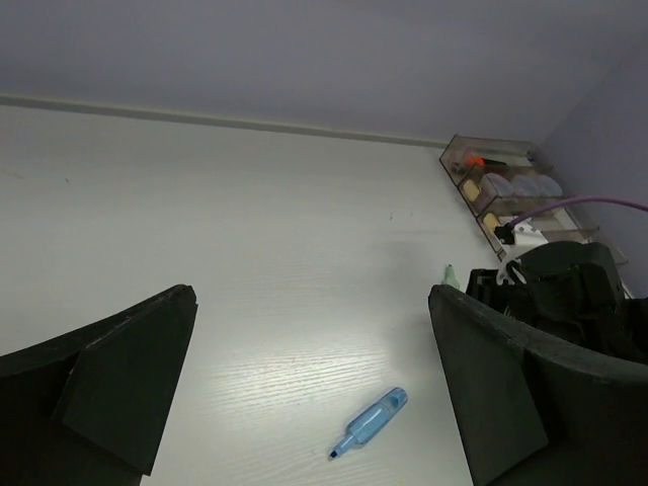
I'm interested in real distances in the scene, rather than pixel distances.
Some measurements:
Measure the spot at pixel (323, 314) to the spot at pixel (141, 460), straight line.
39.6 centimeters
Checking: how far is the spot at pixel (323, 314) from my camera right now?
50.1 centimeters
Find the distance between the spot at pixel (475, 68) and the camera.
73.4 centimeters
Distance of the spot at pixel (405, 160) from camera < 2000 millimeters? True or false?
True
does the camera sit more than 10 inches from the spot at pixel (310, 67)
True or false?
True
